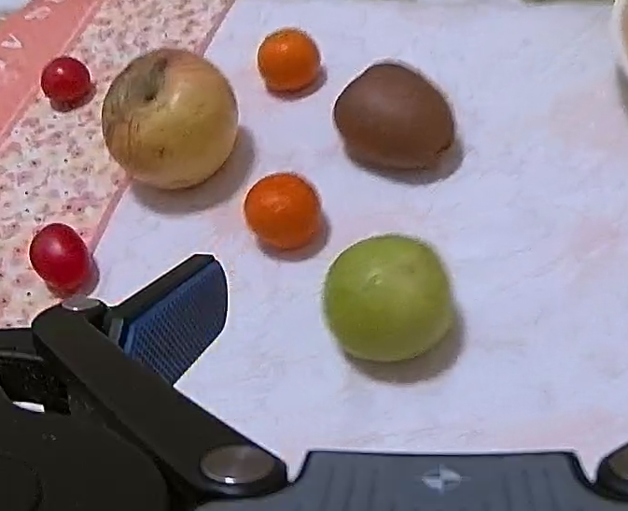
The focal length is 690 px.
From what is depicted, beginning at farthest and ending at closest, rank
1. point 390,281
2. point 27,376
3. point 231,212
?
point 231,212 → point 390,281 → point 27,376

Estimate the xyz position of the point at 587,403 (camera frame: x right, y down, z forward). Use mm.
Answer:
(106, 63, 262)

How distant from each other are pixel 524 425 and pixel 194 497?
22.1 centimetres

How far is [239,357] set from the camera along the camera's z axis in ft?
0.996

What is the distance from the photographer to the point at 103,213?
1.204ft

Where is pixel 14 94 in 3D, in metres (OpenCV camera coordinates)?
(-0.210, -0.099, 0.441)

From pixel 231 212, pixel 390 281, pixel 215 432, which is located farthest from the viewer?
pixel 231 212

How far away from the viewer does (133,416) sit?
75 mm

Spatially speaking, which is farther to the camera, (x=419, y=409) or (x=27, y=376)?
(x=419, y=409)

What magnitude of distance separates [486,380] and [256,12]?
0.985 ft

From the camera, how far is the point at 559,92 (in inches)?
14.35

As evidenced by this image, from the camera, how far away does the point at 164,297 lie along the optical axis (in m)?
0.116

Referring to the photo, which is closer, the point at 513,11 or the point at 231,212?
the point at 231,212

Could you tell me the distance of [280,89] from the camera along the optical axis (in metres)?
0.402

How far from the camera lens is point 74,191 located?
37.9 cm

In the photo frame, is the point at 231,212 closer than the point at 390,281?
No

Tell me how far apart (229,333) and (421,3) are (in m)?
0.259

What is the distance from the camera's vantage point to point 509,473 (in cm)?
6.1

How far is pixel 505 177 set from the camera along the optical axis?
33.7 cm

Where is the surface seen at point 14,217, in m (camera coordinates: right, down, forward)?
(-0.173, -0.014, 0.375)

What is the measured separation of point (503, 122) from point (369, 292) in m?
0.151

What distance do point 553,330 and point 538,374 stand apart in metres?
0.022

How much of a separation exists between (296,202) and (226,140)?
0.185 ft
